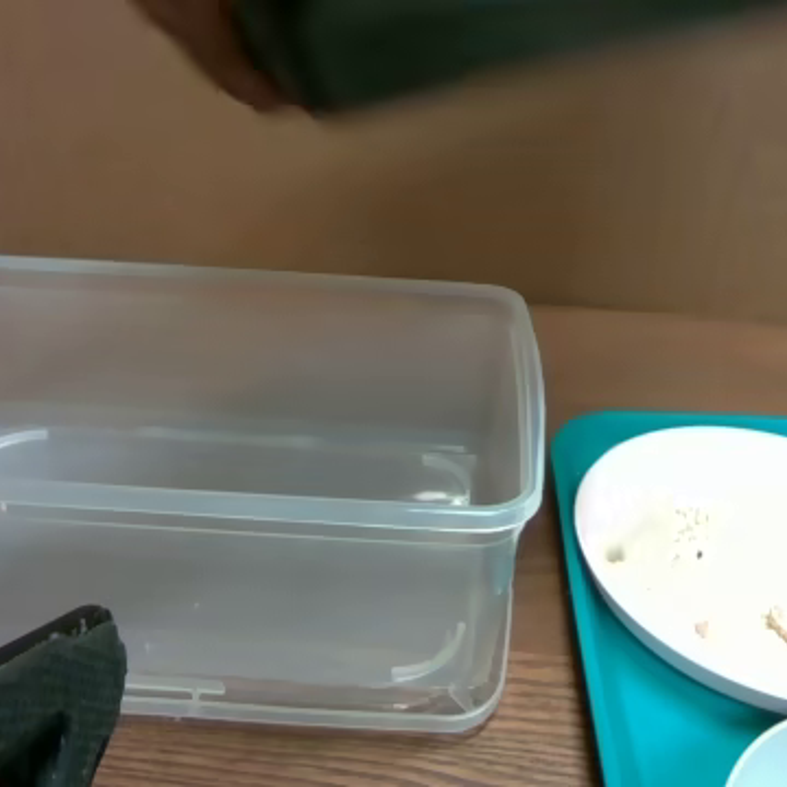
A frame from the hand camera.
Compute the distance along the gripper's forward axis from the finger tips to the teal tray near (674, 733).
11.3 centimeters
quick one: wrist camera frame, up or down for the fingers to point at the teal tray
Down
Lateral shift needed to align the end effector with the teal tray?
7.9 centimeters to the right
